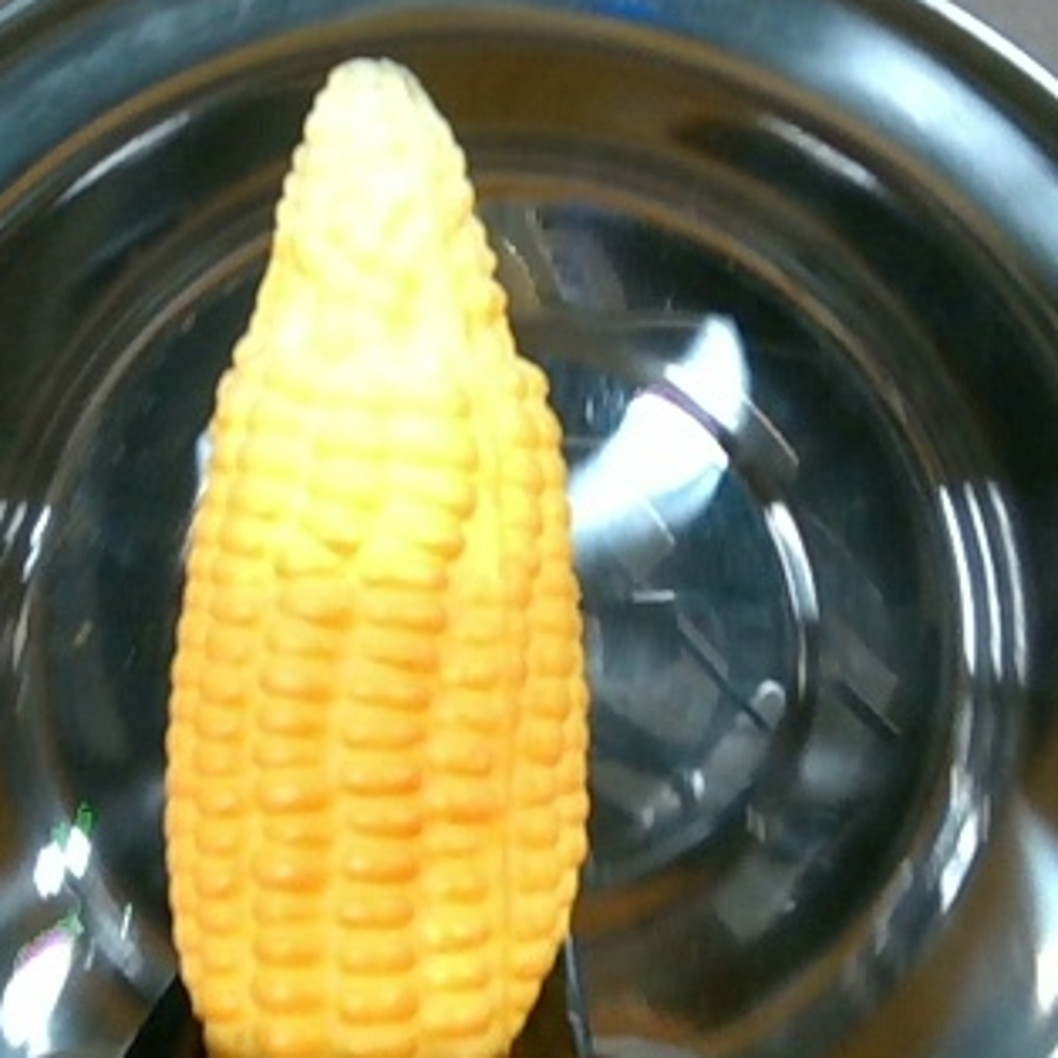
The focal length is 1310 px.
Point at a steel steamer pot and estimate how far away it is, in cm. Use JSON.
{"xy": [982, 776], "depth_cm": 25.4}
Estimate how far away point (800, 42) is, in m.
0.179
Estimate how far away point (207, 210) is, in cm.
20.6
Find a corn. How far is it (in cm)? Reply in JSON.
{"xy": [375, 817], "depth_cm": 12.6}
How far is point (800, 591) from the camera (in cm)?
28.1
